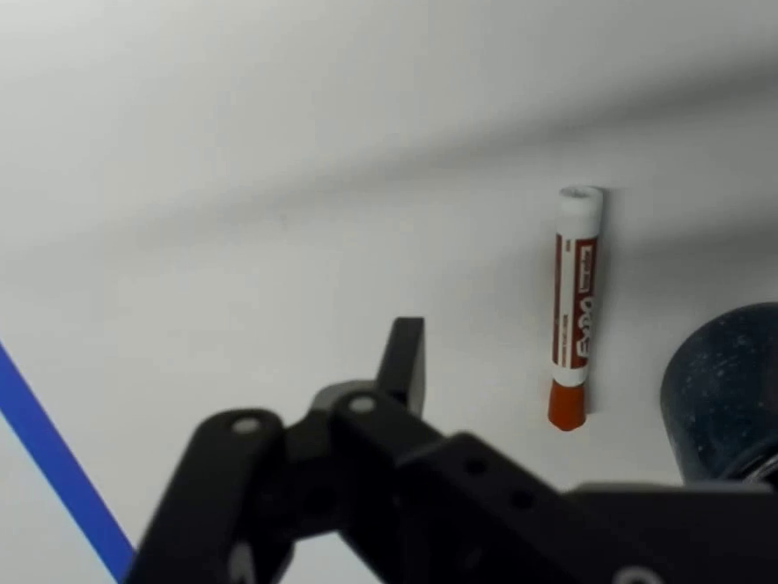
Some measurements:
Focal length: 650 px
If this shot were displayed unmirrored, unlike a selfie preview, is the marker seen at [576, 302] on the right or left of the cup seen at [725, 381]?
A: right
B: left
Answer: B
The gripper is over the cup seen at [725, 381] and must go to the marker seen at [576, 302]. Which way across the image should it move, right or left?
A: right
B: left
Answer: B
